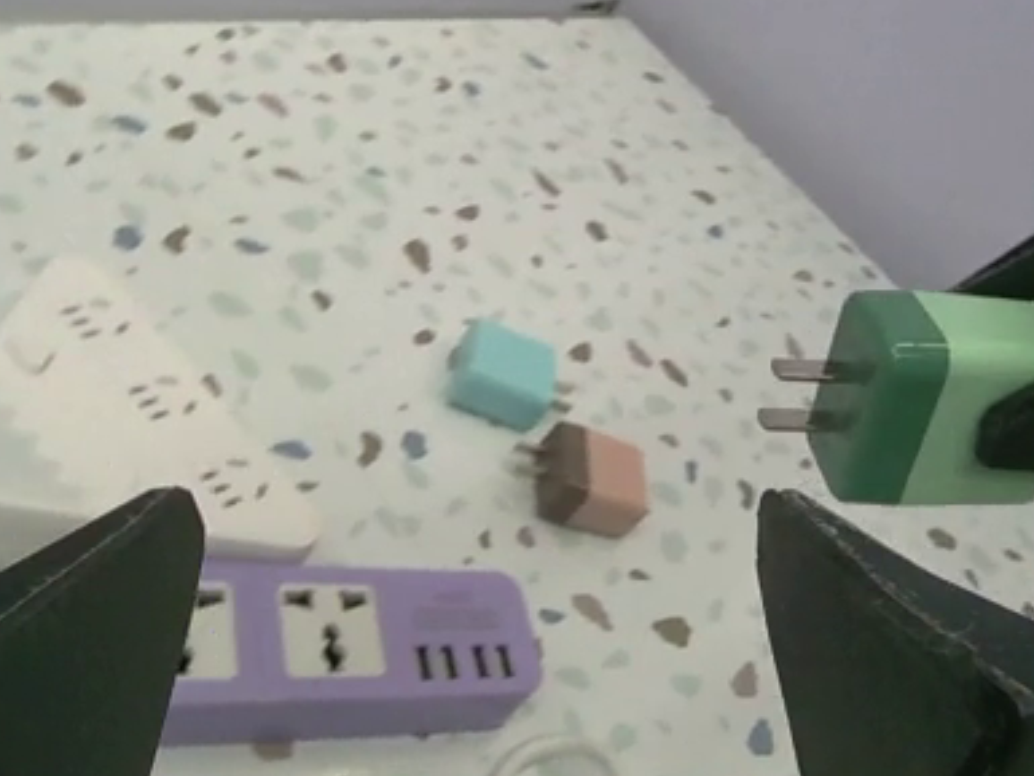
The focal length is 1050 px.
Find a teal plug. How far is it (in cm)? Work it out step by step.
Pixel: (500, 366)
Opposite edges: (451, 355), (556, 396)
Span in pixels = √((556 − 451)² + (396 − 355)²) = 113 px
Actual span ≈ 5.3 cm
Depth = focal length × actual span ÷ span in pixels = 1050 × 5.3 ÷ 113 = 49.2 cm
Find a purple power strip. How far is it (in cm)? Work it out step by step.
Pixel: (304, 653)
Opposite edges: (351, 570), (351, 737)
Span in pixels = 737 − 570 = 167 px
Actual span ≈ 5.5 cm
Depth = focal length × actual span ÷ span in pixels = 1050 × 5.5 ÷ 167 = 34.6 cm
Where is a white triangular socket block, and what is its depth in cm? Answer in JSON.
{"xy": [76, 412], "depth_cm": 34.5}
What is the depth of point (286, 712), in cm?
32.8
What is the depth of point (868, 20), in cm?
80.4
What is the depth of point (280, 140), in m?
0.561
